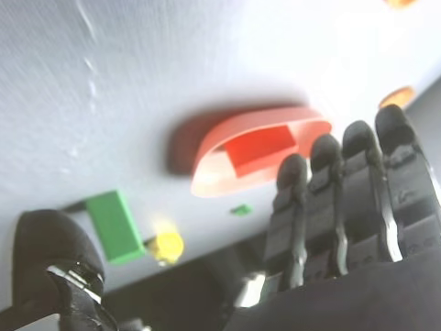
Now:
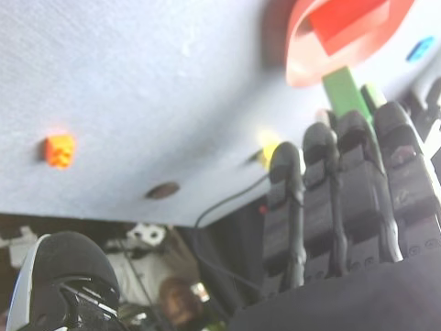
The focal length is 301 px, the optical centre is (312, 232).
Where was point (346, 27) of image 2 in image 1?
[256, 160]
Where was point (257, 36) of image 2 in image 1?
[164, 149]
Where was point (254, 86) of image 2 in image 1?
[154, 186]
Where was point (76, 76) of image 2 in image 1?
out of view
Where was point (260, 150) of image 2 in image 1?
[154, 237]
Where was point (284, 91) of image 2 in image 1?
[189, 192]
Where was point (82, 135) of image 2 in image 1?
out of view
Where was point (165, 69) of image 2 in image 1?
[43, 165]
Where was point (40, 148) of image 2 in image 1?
out of view
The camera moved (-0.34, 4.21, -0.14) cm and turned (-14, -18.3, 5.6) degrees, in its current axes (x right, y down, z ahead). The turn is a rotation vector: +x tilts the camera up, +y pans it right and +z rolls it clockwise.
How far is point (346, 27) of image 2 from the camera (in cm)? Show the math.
Match in image 1: (256, 160)
Lens distortion: small
Without the rotation = (256, 160) rotated by (14, 18.3, -5.6) degrees = (341, 78)
Parallax in y = 78 - 27 = 51 px
Pixels from centre = 78 - 232 = -154 px
Depth = (focal length · move down - pixels from centre · move ahead) / parallax = (301 · 4.21 - (-154) · (-0.14)) / 51 = (1267.21 - 21.56) / 51 = 1245.65 / 51 = 24.4 cm
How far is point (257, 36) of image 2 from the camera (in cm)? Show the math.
Match in image 1: (164, 149)
Lens distortion: small
Without the rotation = (164, 149) rotated by (14, 18.3, -5.6) degrees = (252, 87)
Parallax in y = 87 - 36 = 51 px
Pixels from centre = 87 - 232 = -145 px
Depth = (focal length · move down - pixels from centre · move ahead) / parallax = (301 · 4.21 - (-145) · (-0.14)) / 51 = (1267.21 - 20.3) / 51 = 1246.91 / 51 = 24.4 cm
